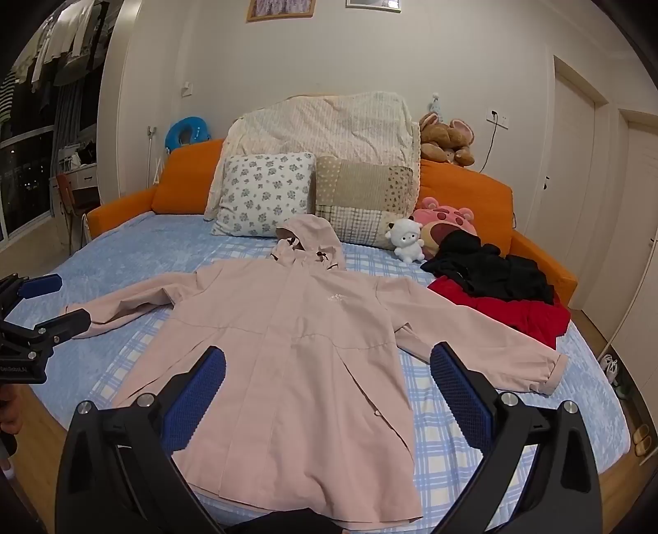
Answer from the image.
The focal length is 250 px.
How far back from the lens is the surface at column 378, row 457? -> Around 28.8cm.
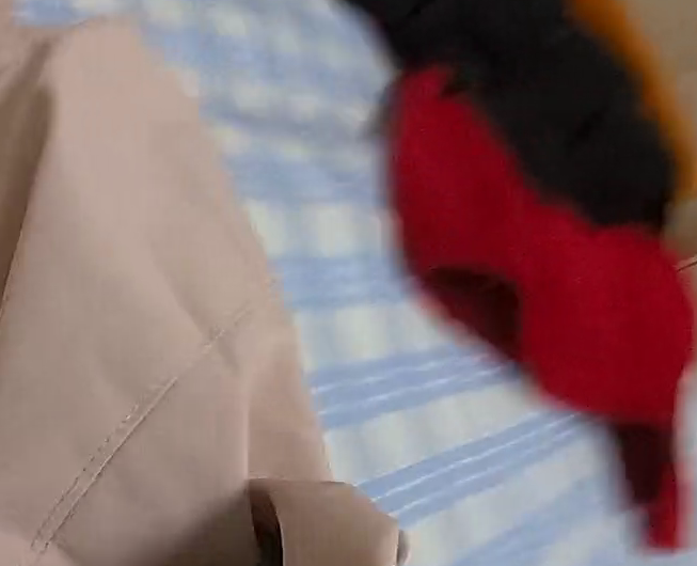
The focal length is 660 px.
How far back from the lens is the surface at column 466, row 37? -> Around 56.2cm.
